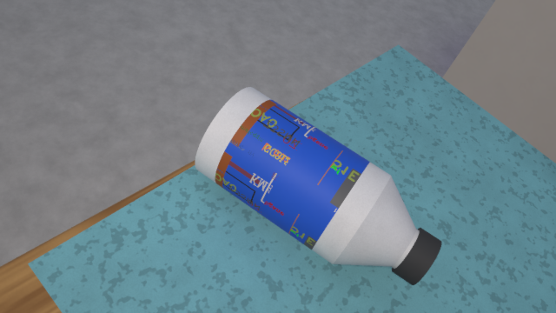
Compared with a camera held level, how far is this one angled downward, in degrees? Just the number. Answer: 50
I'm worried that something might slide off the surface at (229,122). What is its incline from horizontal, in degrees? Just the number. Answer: 29
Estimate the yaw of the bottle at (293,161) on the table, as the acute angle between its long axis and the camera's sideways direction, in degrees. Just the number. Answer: 33
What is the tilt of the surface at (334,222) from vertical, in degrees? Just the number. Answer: 36
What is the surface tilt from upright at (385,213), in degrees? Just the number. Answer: 54
